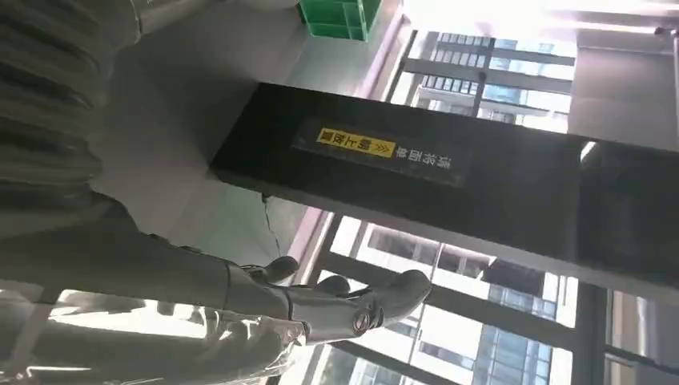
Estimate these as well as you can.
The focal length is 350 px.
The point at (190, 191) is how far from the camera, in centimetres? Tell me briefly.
The camera is separated from the point at (190, 191) by 36.7 centimetres.
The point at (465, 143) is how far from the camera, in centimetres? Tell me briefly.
The camera is separated from the point at (465, 143) by 34.4 centimetres.
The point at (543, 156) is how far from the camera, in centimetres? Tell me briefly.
The camera is separated from the point at (543, 156) by 32.5 centimetres.
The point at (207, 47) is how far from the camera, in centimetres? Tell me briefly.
The camera is separated from the point at (207, 47) by 33.6 centimetres.
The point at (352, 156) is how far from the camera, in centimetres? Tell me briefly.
The camera is separated from the point at (352, 156) by 35.9 centimetres.
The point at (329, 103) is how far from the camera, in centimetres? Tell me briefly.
The camera is separated from the point at (329, 103) by 39.5 centimetres.
